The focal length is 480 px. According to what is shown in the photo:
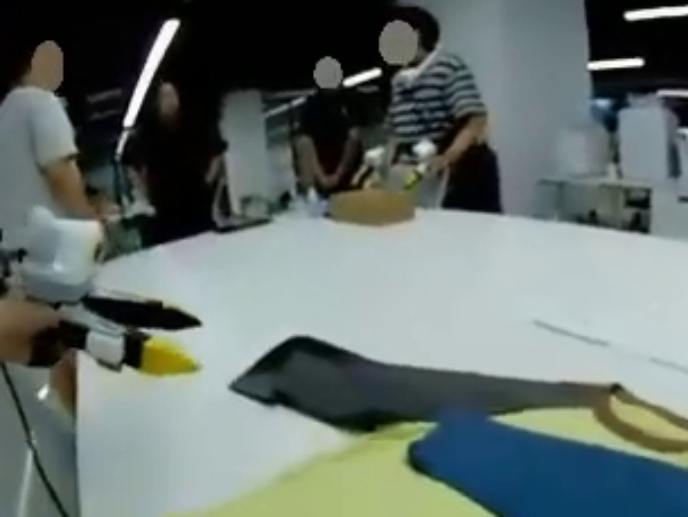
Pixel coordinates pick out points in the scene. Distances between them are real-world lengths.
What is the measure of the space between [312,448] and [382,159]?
1.635 meters

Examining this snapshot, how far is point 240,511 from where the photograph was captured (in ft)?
1.053

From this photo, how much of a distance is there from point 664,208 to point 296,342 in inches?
87.02

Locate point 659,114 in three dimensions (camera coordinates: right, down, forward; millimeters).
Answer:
(1573, -809, 2012)

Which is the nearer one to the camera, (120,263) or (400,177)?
(120,263)

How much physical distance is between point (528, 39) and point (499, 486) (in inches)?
123.88

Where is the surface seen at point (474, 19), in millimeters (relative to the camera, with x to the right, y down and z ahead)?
(764, -1573, 2752)

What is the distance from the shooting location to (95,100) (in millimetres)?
4289

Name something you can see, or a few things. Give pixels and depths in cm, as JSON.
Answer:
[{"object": "blue sleeve", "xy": [596, 502], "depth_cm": 25.7}]

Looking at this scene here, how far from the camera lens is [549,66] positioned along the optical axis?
2883 millimetres

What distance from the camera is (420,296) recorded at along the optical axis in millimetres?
747

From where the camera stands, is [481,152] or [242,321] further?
[481,152]

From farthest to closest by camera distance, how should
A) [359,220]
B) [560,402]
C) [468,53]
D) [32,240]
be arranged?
[468,53] > [359,220] > [560,402] > [32,240]

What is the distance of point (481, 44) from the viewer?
107.82 inches

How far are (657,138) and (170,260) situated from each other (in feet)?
7.528

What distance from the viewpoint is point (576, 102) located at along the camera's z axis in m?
3.053

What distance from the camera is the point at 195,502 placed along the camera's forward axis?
337 millimetres

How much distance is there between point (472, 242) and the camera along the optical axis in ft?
3.547
